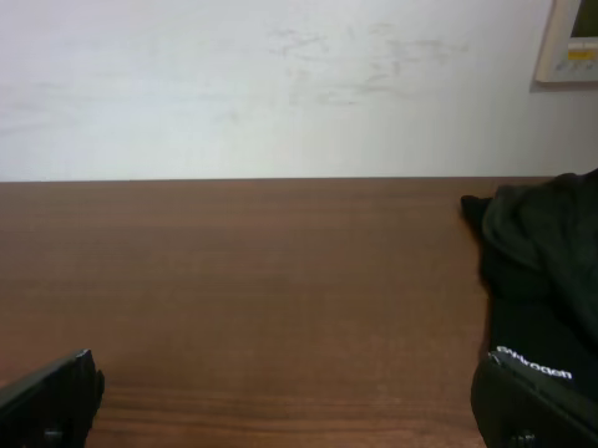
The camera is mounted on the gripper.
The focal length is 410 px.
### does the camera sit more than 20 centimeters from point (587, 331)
Yes.

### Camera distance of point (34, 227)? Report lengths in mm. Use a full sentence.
Point (34, 227) is at a depth of 500 millimeters.

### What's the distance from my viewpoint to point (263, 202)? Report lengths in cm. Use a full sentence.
Point (263, 202) lies at roughly 56.4 centimeters from the camera.

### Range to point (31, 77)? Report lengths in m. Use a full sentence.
The depth of point (31, 77) is 0.547 meters.

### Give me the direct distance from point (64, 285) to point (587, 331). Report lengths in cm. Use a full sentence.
The actual distance between point (64, 285) and point (587, 331) is close to 47.5 centimeters.

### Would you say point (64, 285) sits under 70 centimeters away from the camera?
Yes.

